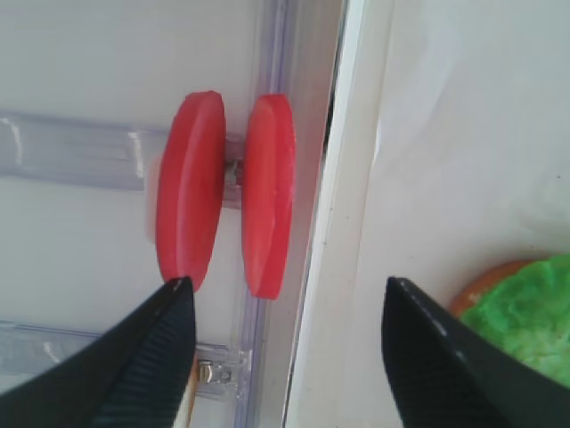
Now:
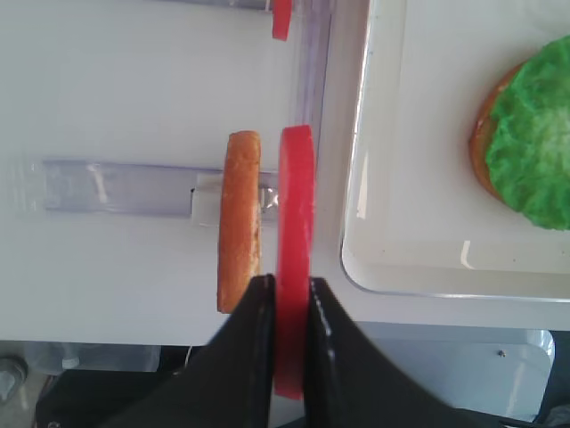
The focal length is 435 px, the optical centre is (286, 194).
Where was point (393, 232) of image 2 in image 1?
[345, 411]
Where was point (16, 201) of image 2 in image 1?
out of view
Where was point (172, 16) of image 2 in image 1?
[102, 194]
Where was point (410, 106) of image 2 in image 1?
[367, 294]
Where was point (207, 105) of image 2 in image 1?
[141, 280]
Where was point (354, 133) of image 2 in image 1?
[302, 320]
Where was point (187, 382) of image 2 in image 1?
on the gripper
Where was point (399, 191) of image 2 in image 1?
[353, 374]
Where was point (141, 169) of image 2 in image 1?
[74, 335]
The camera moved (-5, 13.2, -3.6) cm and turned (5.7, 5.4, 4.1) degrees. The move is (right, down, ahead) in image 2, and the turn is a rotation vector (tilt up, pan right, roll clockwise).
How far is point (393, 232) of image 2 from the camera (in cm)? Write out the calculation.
In image 1: (345, 411)
Lens distortion: small
With the camera's turn undone = (345, 411) rotated by (-5.7, -5.4, -4.1) degrees = (323, 462)
Parallax in y = 462 - 232 = 230 px
Pixels from centre = 462 - 194 = 268 px
Depth = (focal length * move down - pixels from centre * move ahead) / parallax = (435 * 13.2 - 268 * (-3.6)) / 230 = (5742 - (-964.8)) / 230 = 6706.8 / 230 = 29.2 cm
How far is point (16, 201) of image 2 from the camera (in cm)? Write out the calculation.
In image 1: out of view, so can't triangulate
Estimated depth ~ 27.1 cm
